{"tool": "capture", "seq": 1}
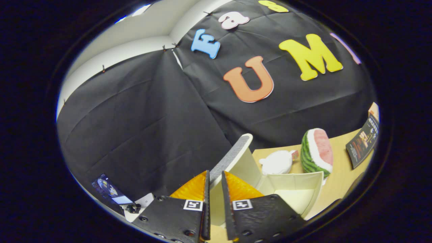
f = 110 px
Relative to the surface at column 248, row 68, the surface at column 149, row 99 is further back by 97 mm.
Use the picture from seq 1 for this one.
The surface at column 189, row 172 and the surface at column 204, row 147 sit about 263 mm from each other.
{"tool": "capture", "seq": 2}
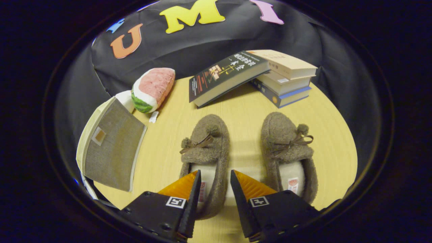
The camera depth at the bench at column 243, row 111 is 303 mm.
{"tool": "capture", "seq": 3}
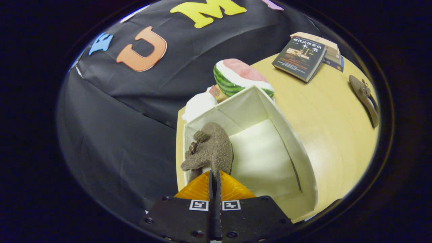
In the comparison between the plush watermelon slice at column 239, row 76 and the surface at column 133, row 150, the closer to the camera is the plush watermelon slice at column 239, row 76.
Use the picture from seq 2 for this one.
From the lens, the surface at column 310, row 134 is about 195 mm away.
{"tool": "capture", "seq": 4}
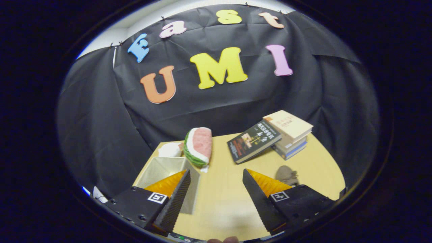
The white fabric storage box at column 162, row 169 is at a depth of 468 mm.
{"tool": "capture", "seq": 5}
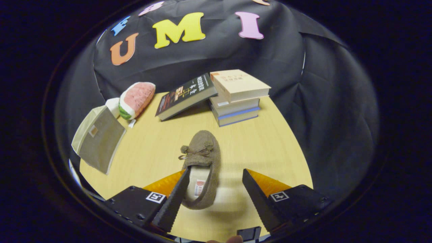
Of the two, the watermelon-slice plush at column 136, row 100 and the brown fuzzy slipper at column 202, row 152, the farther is the watermelon-slice plush.
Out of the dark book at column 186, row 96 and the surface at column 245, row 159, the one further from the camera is the dark book at column 186, row 96.
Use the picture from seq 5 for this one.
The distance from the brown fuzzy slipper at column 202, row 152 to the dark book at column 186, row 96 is 253 mm.
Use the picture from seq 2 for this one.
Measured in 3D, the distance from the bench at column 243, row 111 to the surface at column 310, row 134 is 205 mm.
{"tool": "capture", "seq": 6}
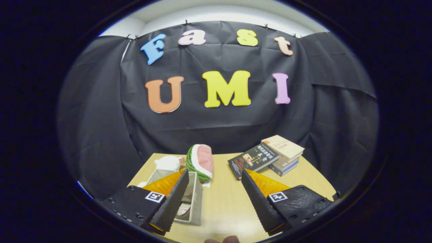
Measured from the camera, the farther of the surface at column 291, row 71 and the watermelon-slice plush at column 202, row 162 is the surface at column 291, row 71.
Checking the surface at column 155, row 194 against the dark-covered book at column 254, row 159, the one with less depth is the surface at column 155, row 194.
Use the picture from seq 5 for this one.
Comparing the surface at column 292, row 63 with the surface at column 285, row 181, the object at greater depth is the surface at column 292, row 63.
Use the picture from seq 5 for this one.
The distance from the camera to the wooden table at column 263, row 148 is 287 mm.
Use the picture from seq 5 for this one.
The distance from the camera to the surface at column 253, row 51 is 526 mm.
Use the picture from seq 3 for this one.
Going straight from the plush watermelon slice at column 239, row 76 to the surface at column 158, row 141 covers 760 mm.
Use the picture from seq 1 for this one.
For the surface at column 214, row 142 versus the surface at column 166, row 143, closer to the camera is the surface at column 166, row 143.
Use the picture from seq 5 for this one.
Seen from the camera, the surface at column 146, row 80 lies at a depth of 616 mm.
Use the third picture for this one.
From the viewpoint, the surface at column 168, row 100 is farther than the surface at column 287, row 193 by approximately 525 mm.
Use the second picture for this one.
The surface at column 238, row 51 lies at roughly 480 mm from the camera.
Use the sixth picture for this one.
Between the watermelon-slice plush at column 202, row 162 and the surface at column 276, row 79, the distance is 887 mm.
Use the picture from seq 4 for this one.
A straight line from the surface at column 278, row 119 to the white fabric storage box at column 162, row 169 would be 714 mm long.
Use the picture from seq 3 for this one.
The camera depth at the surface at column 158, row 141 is 728 mm.
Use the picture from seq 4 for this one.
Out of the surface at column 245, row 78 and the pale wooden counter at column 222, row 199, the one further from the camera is the surface at column 245, row 78.
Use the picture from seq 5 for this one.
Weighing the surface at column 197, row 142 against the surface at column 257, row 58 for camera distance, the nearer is the surface at column 197, row 142.
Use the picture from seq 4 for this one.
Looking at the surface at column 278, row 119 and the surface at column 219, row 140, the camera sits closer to the surface at column 278, row 119.
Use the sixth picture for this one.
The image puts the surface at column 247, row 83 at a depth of 754 mm.
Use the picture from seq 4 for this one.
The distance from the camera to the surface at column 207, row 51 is 596 mm.
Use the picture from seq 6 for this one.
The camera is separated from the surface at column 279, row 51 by 658 mm.
